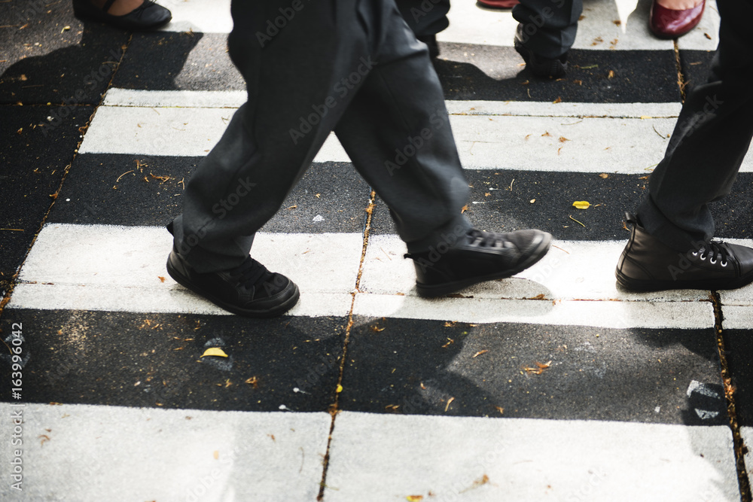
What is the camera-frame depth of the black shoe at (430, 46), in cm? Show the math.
Edges: (421, 35), (436, 58)
Real size parallel to the image plane ≈ 16.4 cm
Size in pixels = √((436 − 421)² + (58 − 35)²) = 27 px
Focal length ≈ 610 px
Distance from the camera = focal length × real size / size in pixels = 610 × 16.4 / 27 = 370.5 cm
